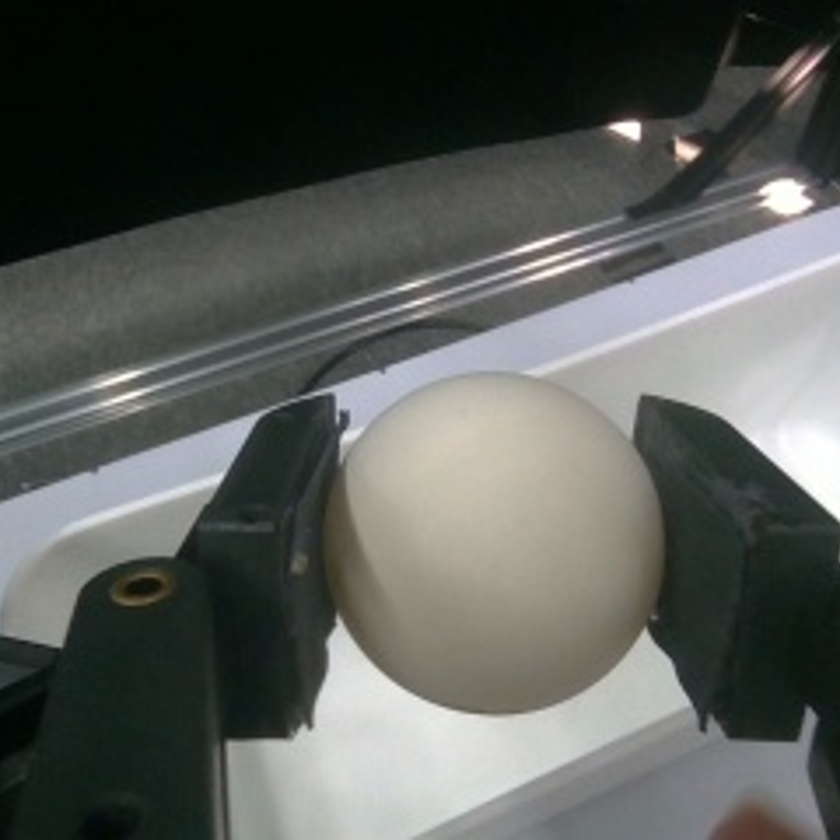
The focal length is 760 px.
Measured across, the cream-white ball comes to 4 cm.
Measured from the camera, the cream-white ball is 8 cm away.
